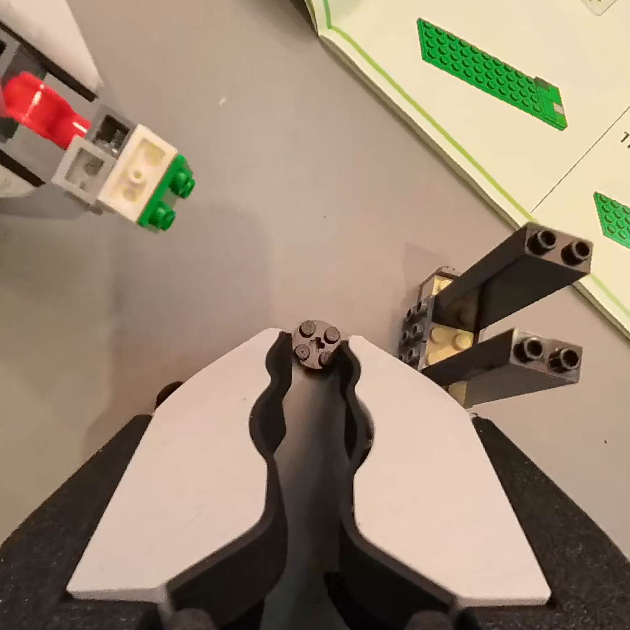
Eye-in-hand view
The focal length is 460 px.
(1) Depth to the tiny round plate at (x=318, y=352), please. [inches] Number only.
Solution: 5.7
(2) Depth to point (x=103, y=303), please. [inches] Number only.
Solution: 5.6
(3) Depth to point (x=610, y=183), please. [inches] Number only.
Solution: 7.4
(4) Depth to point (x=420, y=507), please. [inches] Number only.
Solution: 2.8
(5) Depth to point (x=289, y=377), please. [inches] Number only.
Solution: 4.9
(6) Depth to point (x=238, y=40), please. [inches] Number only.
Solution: 7.1
